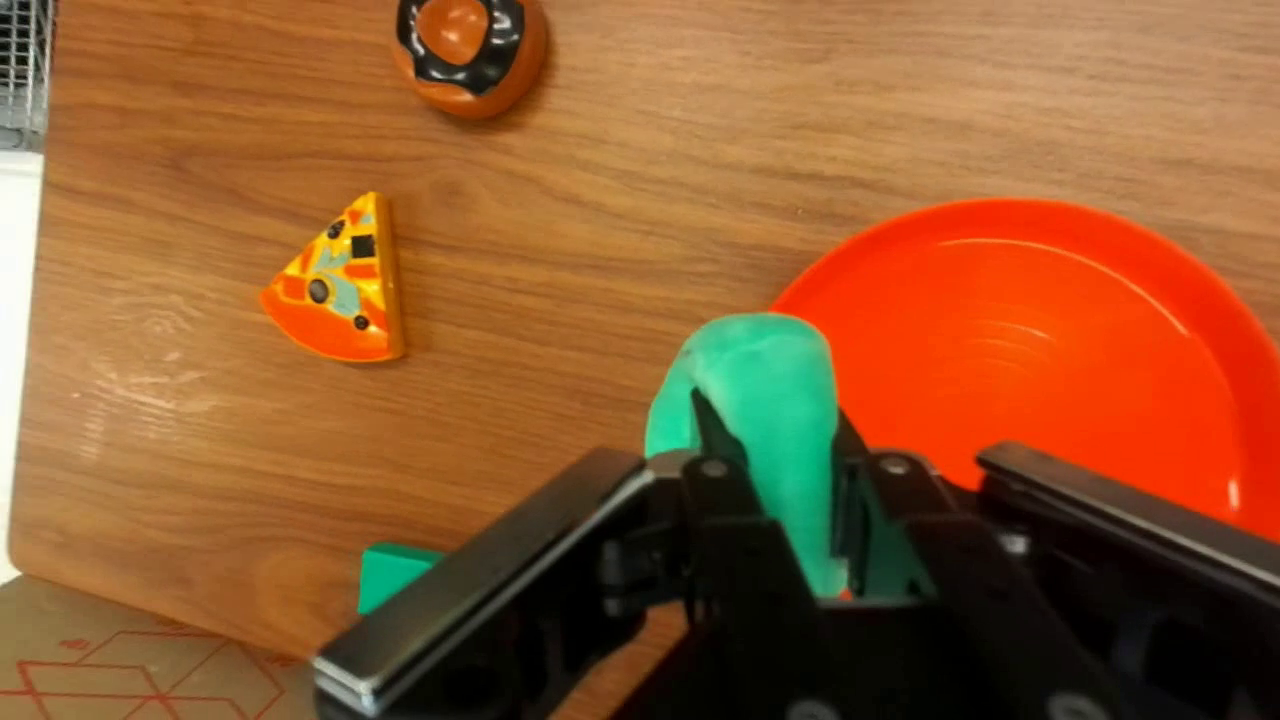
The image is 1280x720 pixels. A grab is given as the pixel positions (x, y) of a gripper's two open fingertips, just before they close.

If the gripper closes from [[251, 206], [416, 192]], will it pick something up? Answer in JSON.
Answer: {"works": false, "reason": "slips"}

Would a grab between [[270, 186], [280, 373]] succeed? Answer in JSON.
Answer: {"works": false, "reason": "slips"}

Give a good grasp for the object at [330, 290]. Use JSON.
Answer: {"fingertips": [[338, 378], [341, 187]]}

